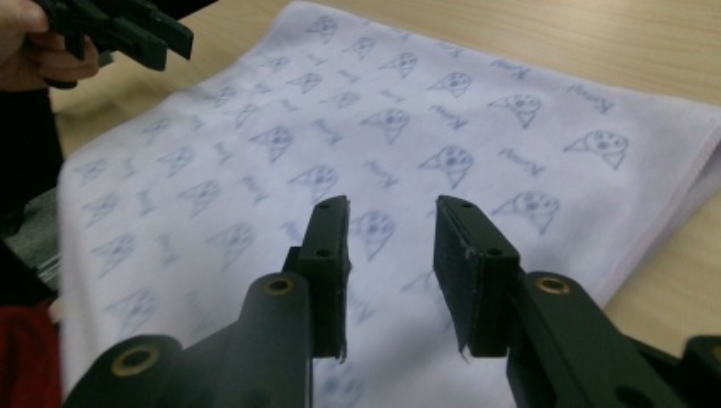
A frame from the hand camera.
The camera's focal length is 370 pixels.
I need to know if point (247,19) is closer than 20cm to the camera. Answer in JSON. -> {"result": false}
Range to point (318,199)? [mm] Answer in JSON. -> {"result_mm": 223}
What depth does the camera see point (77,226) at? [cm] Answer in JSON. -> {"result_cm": 24.3}
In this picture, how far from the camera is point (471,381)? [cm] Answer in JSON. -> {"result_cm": 14.4}
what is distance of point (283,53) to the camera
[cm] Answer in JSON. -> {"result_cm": 35.3}
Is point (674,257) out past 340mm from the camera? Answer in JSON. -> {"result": false}
